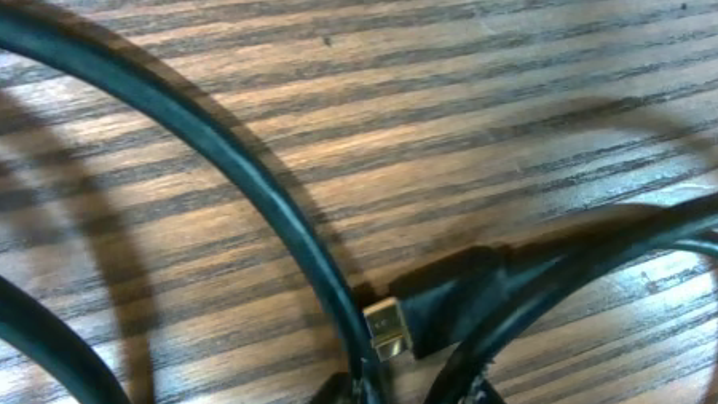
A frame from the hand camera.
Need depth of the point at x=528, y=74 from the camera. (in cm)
9
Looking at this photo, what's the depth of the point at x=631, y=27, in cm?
9
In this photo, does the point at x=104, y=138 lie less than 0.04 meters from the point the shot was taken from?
No
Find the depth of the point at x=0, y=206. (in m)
0.08
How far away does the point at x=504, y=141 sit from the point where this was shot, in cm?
9
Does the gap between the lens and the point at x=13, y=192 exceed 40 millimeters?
Yes
